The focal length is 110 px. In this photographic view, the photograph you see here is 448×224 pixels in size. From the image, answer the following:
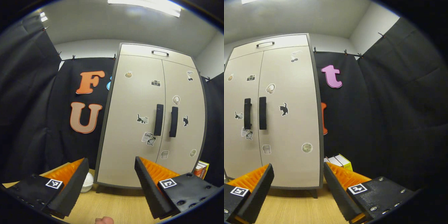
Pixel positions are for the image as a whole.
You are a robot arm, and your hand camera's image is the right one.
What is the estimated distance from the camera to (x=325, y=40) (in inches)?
59.75

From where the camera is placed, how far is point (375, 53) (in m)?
0.90

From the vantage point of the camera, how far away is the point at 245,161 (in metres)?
0.30

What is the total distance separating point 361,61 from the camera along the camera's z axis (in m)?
1.10

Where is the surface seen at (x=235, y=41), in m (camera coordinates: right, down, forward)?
(-1.666, -1.635, 0.884)

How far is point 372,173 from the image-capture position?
2.840ft

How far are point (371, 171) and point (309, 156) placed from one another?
82.0 cm

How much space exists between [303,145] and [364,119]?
2.343 feet

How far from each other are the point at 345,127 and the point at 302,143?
0.57 meters

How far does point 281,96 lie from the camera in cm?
39.5

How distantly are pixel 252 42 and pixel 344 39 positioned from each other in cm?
183.1

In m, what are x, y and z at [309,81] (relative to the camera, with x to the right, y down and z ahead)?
(-0.108, -0.149, 0.438)

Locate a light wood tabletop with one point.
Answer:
(296, 211)

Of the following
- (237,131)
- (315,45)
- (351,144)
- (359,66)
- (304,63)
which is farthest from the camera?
(315,45)

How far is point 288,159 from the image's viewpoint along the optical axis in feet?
1.22

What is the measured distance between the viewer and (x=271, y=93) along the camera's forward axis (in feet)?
1.25

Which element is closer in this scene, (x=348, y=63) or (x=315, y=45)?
(x=348, y=63)

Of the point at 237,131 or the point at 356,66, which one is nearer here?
the point at 237,131
